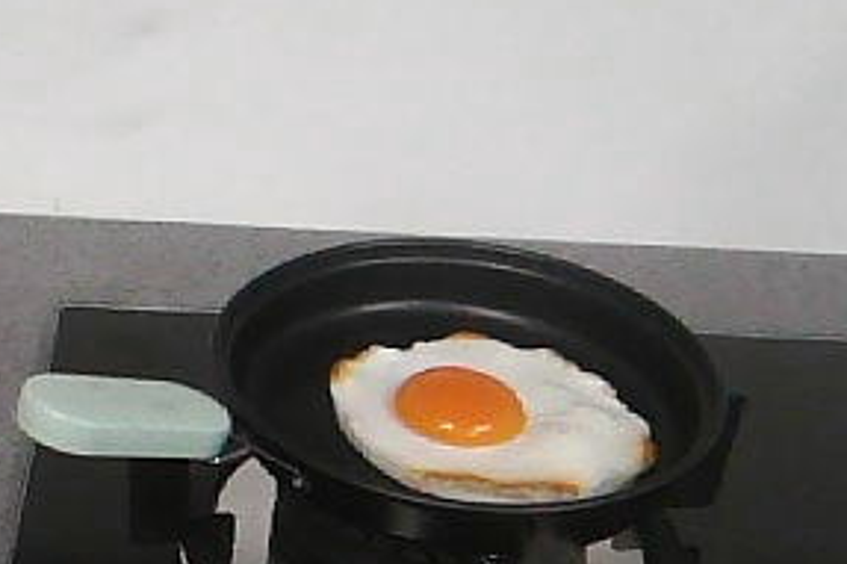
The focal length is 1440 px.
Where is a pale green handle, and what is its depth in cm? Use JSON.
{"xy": [95, 417], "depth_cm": 38.9}
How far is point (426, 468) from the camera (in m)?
0.44
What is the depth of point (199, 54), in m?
0.71
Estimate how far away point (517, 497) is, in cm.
43.7
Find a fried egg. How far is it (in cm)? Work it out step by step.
Pixel: (467, 417)
Endpoints: (337, 416), (641, 416)
Size in the image = 641 - 337 = 304 px
Physical size ≈ 10.1 cm
Depth = focal length · physical size / size in the image = 1440 · 10.1 / 304 = 47.8 cm
